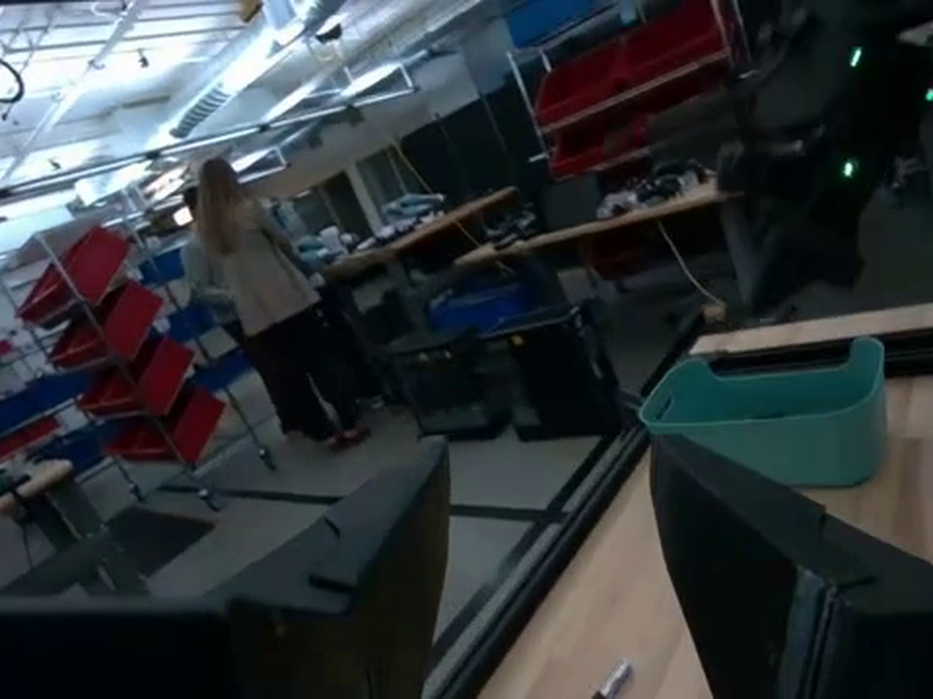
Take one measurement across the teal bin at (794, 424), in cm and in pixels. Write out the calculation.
Real span ≈ 20.6 cm
Edge pixels: (642, 420), (885, 411)
Span in the image = √((885 - 642)² + (420 - 411)²) = 243 px
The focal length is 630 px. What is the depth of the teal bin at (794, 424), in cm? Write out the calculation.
Depth = focal length · real span / span in the image = 630 · 20.6 / 243 = 53.4 cm
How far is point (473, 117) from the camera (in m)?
4.358
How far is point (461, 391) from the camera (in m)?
3.047
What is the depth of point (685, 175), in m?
2.688
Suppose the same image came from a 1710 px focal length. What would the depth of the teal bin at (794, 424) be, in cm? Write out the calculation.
Depth = focal length · real span / span in the image = 1710 · 20.6 / 243 = 145.0 cm
